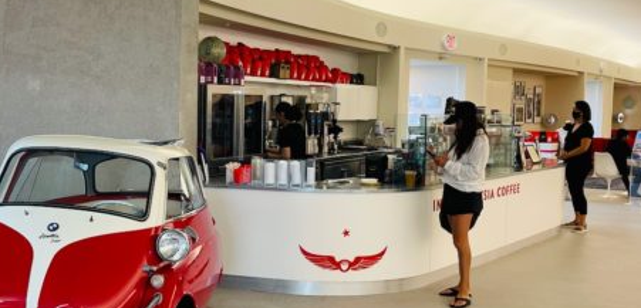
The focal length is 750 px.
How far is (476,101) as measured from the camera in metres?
13.9

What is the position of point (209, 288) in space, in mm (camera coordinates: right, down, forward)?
(-653, 795, 4399)

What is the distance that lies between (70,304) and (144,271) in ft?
1.32

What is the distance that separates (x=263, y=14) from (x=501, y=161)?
2.85 m

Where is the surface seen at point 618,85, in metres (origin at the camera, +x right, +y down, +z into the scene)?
(9.38, -2.17, 25.00)

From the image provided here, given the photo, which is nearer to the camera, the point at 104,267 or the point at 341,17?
the point at 104,267

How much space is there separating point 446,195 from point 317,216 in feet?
3.22

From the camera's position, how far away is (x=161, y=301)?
141 inches

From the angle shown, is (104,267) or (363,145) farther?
(363,145)

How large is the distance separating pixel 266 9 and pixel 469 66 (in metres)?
6.85

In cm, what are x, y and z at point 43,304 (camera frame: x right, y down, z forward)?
(-125, 68, 331)

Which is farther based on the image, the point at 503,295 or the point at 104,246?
the point at 503,295

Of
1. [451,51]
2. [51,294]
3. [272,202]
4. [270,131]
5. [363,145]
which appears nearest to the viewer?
[51,294]

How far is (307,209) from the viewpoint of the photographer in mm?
5811

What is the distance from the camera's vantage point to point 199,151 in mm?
6387

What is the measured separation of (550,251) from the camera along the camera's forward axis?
8131mm

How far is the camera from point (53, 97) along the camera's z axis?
5.32 meters

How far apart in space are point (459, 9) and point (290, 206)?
763cm

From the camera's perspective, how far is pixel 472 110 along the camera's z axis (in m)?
5.69

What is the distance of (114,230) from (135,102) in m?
2.39

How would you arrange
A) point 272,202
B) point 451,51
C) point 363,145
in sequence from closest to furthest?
point 272,202, point 363,145, point 451,51

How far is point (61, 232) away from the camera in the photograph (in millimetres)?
3573

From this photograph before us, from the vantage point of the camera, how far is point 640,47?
70.8ft
